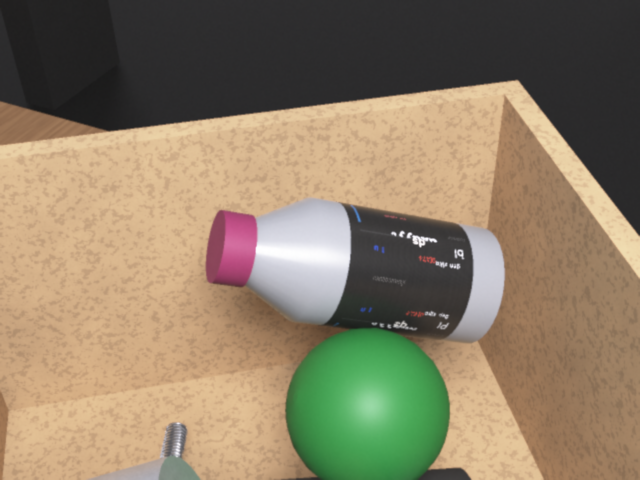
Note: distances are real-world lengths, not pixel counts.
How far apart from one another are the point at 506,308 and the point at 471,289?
11.6cm

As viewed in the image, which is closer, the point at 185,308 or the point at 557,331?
the point at 557,331

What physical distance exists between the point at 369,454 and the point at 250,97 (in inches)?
73.20

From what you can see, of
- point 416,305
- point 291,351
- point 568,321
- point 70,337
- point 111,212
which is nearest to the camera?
point 416,305

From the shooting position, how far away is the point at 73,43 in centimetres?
208.1

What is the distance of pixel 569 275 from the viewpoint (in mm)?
380

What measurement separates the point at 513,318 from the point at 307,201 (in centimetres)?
16.1

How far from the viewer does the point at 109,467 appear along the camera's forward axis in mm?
460

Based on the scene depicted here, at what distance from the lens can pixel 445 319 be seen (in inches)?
14.14

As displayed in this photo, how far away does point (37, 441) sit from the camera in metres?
0.474

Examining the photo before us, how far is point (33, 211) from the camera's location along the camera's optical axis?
411 millimetres

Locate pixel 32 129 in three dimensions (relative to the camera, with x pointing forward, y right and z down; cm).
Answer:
(72.7, -24.2, -9.3)

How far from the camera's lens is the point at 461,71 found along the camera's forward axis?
2195 millimetres

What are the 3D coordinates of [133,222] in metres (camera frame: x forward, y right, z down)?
(0.426, -0.092, -0.009)

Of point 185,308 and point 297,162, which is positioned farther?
point 185,308

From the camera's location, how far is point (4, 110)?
0.752 m

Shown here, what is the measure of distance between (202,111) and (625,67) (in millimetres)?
1074
